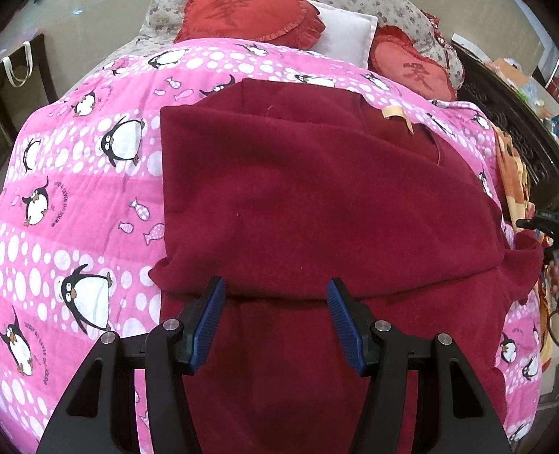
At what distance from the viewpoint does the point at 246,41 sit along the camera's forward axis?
10.33 inches

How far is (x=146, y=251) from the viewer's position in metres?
0.144

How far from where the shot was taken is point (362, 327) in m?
0.076

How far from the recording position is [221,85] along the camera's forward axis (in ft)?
0.618

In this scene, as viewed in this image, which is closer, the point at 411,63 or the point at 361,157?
the point at 361,157

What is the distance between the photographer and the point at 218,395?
10.2cm

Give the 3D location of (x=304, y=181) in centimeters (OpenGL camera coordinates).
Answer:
(1.6, 2.9, -14.0)

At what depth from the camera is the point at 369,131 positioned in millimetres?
173

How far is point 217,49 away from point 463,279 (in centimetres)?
37.4

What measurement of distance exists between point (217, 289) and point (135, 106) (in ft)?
0.637

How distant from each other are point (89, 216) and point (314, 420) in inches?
8.87

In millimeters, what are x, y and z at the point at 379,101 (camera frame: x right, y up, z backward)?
(120, 151, -218)

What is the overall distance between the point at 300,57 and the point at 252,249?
0.311m

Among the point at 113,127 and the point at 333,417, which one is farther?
the point at 113,127

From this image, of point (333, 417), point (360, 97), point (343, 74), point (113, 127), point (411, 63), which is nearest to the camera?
point (333, 417)

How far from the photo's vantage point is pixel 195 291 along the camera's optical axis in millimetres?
124

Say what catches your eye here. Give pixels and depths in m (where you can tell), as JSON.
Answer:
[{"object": "pink penguin quilt", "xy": [78, 181]}, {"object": "white pillow", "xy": [342, 36]}, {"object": "dark red garment", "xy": [314, 194], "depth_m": 0.139}]

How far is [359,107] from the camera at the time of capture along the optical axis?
182 millimetres
